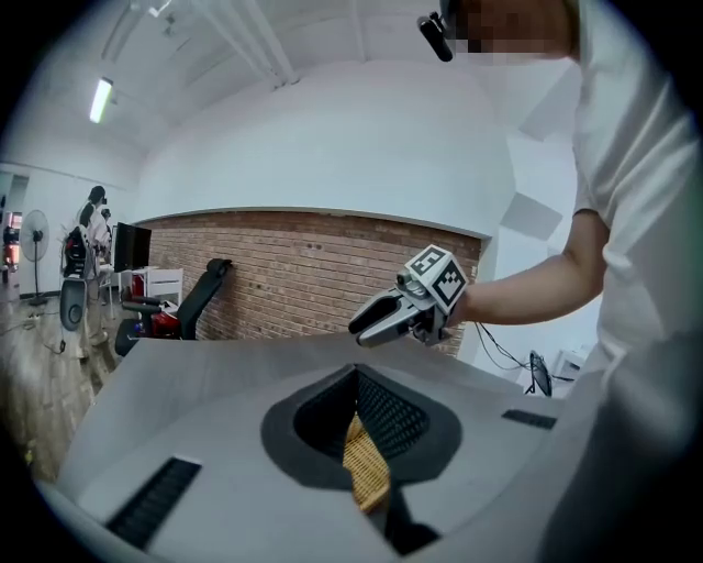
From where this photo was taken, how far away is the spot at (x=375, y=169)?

86.0cm

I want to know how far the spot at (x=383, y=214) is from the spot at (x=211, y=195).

146.8cm

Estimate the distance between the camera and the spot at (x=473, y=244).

90.6cm

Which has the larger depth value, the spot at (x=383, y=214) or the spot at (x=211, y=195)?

the spot at (x=211, y=195)

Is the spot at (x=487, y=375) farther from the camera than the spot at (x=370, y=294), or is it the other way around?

the spot at (x=370, y=294)

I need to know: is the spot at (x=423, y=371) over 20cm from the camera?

yes

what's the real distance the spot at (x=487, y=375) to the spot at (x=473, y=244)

77.2cm

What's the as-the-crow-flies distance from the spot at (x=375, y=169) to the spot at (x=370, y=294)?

75.7cm

